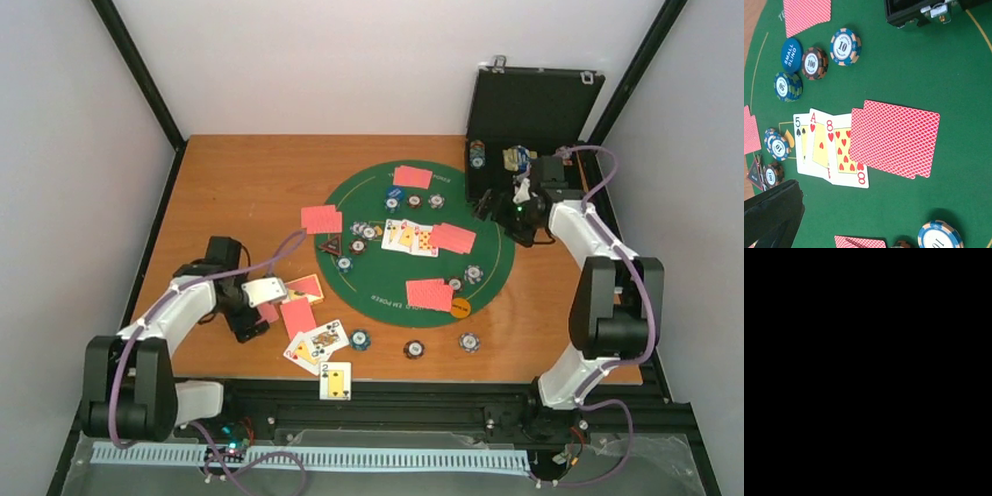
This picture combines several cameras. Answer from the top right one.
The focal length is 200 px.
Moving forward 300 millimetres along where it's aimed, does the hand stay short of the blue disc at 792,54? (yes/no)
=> no
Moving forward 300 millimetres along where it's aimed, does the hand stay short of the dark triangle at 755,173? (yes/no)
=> no
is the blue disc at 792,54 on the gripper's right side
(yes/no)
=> no
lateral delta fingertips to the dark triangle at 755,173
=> It's 25.8 centimetres to the left.
